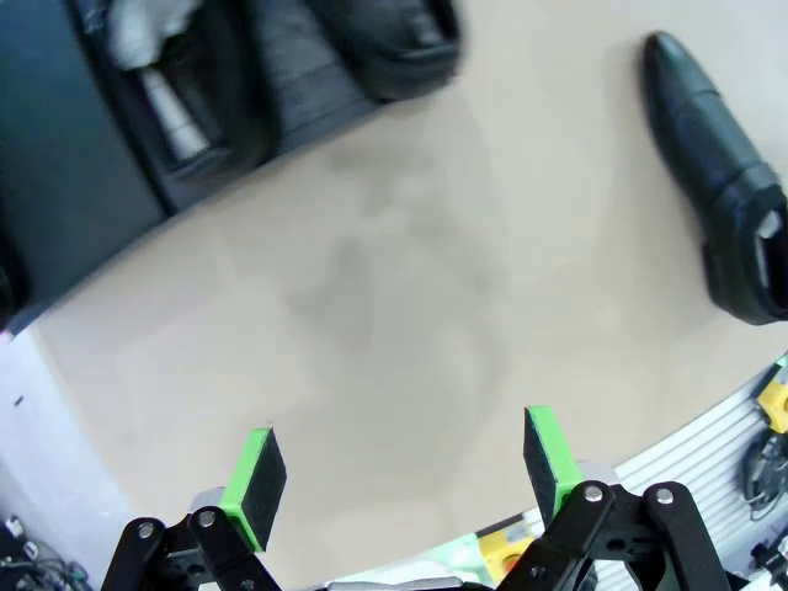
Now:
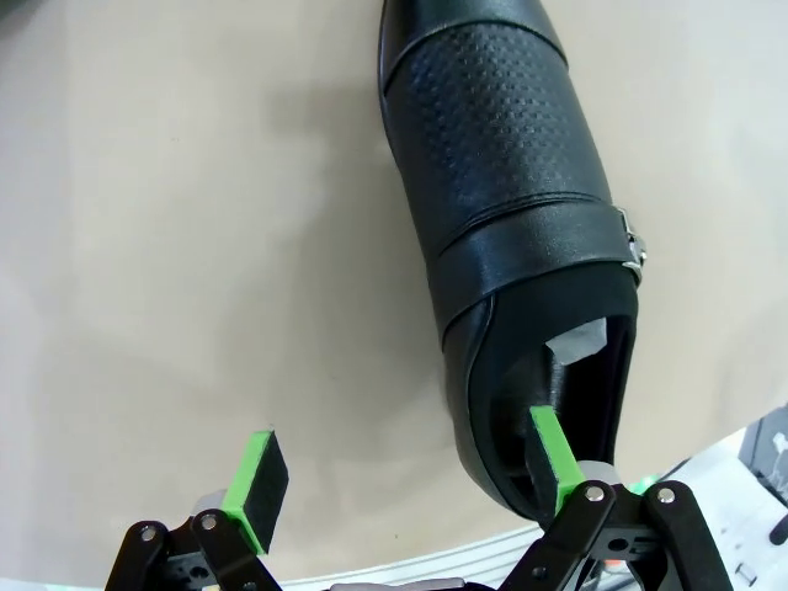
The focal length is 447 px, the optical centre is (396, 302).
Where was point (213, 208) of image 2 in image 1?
[587, 205]
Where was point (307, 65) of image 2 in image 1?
[611, 123]
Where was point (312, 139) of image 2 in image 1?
[623, 160]
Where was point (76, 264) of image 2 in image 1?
[510, 253]
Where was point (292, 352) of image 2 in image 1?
[635, 277]
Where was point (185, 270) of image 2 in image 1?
[578, 242]
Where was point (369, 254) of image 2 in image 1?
[660, 214]
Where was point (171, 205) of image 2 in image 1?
[565, 207]
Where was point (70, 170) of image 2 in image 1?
[498, 197]
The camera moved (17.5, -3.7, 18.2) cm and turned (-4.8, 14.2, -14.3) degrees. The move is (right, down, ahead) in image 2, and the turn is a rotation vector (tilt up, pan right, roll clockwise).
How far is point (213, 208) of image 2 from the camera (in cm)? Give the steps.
In image 1: (587, 205)
Lens distortion: too large to triangulate
Depth ≈ 18.9 cm
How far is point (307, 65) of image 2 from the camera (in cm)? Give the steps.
In image 1: (611, 123)
Lens distortion: too large to triangulate
Depth ≈ 17.7 cm
